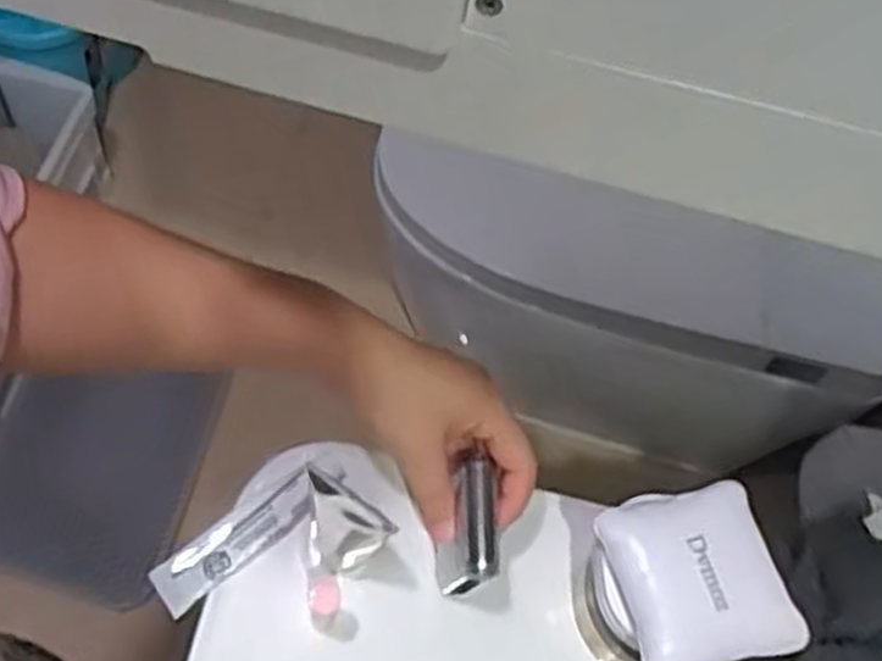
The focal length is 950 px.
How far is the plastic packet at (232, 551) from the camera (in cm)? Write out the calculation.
Edges: (158, 598), (312, 476)
Physical size ≈ 11.3 cm
Apparent size = √((312 − 158)² + (598 − 476)²) = 196 px
Distance from the camera = focal length × physical size ÷ apparent size = 950 × 11.3 ÷ 196 = 54.8 cm
